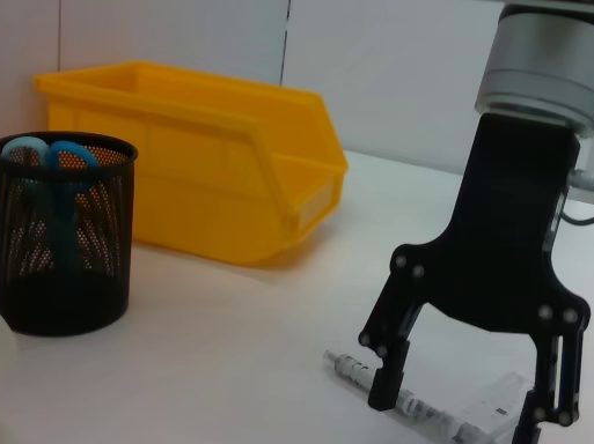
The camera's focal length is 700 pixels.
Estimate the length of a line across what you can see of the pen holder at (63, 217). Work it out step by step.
True span ≈ 13.0 cm
Edges: (63, 132), (63, 335)
Span in pixels = 335 − 132 = 203 px
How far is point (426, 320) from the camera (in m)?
0.49
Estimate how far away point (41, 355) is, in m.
0.40
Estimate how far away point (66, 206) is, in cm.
39.3
